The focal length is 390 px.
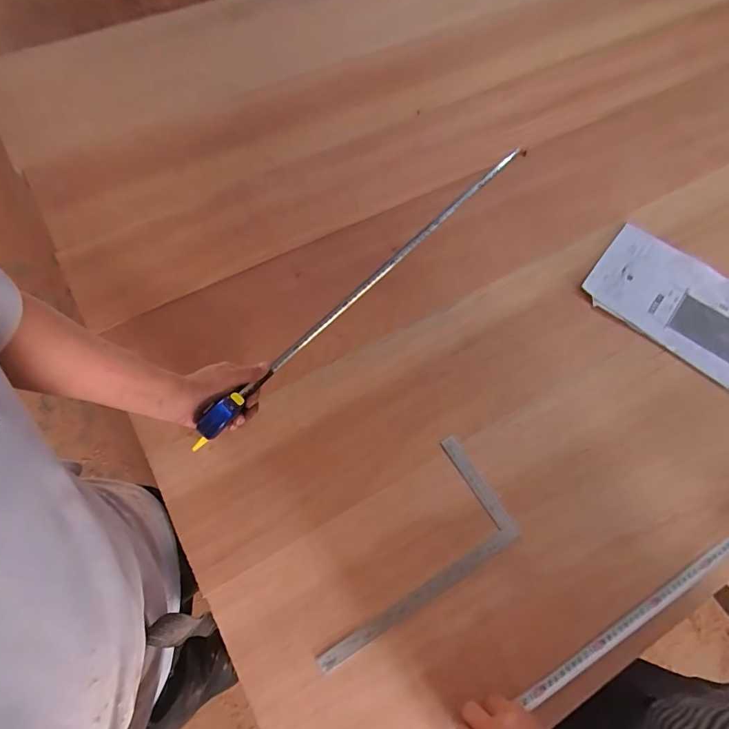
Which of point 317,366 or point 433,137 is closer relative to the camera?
point 317,366

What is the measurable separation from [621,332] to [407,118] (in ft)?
1.919

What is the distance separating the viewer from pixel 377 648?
460 millimetres

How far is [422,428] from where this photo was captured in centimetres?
59.1

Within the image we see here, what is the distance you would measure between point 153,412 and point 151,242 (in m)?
0.353

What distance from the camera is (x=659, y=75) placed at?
3.324 ft

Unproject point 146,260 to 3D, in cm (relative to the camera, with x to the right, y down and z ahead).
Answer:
(-37.4, -17.4, 65.8)

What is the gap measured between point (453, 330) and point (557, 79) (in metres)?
0.695

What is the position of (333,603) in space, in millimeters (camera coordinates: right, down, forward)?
(-42, 308, 476)

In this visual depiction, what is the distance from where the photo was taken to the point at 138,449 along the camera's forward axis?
127.7 centimetres

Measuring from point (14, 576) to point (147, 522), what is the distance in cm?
28.8

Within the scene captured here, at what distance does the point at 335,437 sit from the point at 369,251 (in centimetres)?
34.0

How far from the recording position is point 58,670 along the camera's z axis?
0.675ft

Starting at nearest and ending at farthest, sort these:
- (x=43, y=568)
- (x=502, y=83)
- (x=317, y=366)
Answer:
(x=43, y=568) → (x=317, y=366) → (x=502, y=83)

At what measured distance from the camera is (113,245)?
653mm

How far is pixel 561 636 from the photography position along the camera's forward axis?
491 millimetres

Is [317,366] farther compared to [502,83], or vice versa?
[502,83]

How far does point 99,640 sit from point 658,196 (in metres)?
1.089

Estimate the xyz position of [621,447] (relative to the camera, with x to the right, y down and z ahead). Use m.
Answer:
(0.376, 0.128, 0.610)

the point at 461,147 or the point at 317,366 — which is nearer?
the point at 317,366

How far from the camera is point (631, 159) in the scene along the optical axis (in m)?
0.883

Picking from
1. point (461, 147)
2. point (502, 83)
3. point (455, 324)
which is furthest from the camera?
point (502, 83)

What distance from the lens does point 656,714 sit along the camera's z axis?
1.515ft
